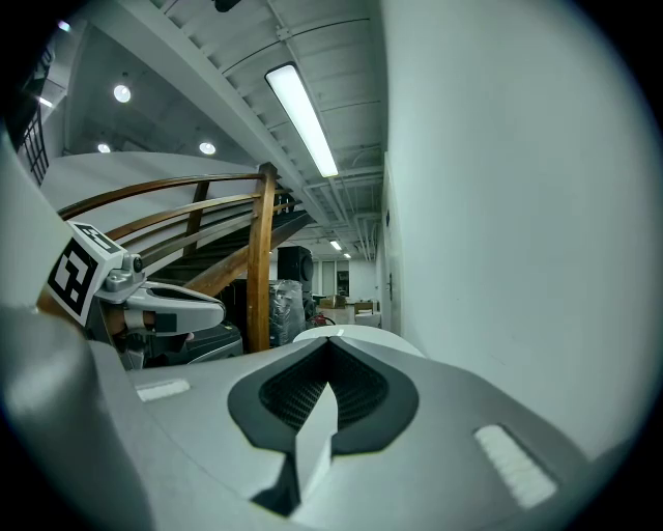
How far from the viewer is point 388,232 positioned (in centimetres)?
169.7

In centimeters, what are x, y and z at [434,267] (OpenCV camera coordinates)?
(34.8, 0.8, 48.0)

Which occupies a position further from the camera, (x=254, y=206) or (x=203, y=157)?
(x=203, y=157)

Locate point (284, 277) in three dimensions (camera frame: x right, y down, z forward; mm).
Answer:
(-809, 214, 2589)

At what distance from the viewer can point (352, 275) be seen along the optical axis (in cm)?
385.1

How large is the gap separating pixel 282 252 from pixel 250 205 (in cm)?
128.1

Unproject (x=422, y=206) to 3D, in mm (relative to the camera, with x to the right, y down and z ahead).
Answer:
(354, -228, 551)

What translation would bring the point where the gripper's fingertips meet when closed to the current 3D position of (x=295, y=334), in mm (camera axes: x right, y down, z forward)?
(-449, 819, 1741)

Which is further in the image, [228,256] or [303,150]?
[303,150]

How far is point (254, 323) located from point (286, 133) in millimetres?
1864

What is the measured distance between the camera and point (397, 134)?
2.286 feet

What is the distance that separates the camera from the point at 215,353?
2.641ft

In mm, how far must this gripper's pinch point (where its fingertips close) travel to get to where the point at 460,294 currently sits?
381

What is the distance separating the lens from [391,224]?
1.486 meters

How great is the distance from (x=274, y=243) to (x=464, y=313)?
1.814 m

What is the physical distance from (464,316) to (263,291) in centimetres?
140.7

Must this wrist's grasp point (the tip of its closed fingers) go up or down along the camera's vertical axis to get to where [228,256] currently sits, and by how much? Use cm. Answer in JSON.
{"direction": "up", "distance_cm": 12.0}

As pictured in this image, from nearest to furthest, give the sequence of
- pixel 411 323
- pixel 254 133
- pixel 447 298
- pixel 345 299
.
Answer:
pixel 447 298 → pixel 411 323 → pixel 254 133 → pixel 345 299

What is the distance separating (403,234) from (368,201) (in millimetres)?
1692

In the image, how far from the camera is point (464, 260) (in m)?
0.298

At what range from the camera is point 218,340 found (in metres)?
0.846

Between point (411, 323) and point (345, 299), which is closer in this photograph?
point (411, 323)

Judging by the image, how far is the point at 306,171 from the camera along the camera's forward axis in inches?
74.49

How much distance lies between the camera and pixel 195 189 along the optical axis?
1767 mm

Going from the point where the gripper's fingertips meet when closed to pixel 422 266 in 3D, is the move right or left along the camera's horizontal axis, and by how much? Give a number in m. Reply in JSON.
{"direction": "right", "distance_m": 0.390}

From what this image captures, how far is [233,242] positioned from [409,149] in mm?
1916

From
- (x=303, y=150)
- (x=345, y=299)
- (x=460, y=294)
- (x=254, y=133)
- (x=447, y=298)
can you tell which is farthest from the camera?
(x=345, y=299)
